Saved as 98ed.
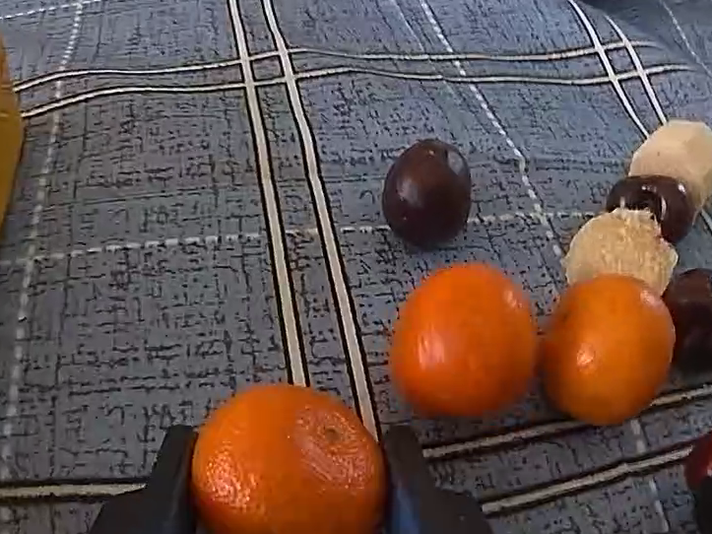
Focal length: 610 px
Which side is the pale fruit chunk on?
right
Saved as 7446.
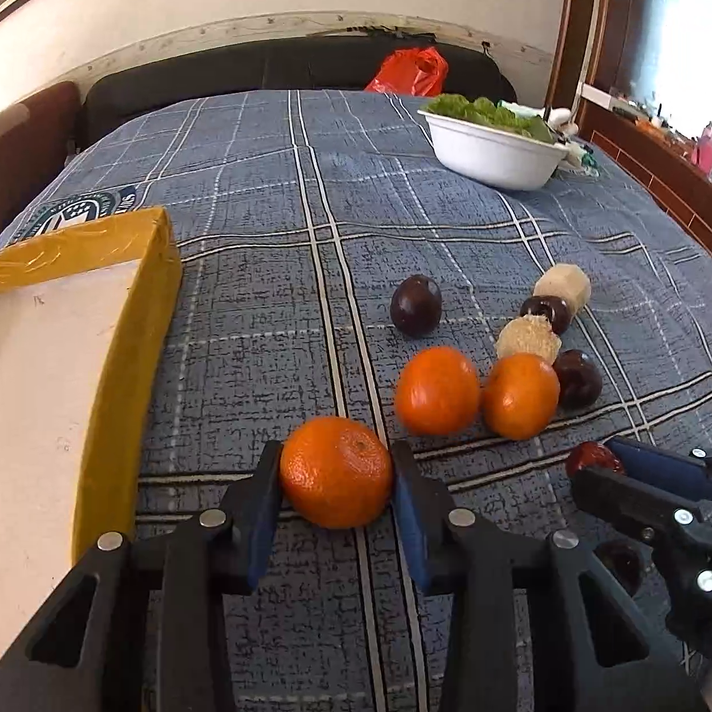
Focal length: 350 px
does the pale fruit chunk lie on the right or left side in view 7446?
right
